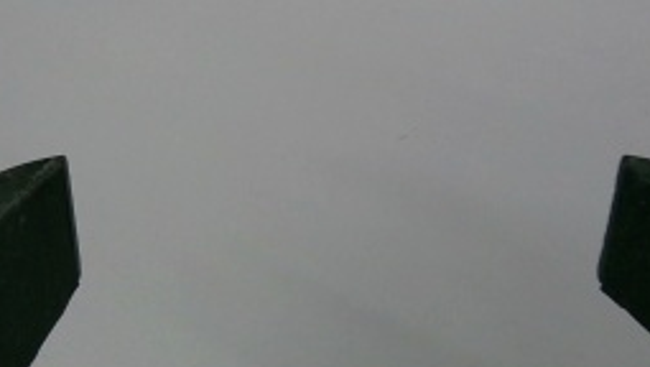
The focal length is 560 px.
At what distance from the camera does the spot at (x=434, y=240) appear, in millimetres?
Around 235 mm
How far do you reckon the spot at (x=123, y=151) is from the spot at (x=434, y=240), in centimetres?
Around 15.7 cm
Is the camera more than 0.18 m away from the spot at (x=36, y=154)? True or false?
True
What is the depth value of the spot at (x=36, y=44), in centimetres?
Around 33.8 cm
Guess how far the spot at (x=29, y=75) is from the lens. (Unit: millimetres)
Around 317 mm
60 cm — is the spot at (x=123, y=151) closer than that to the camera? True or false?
True
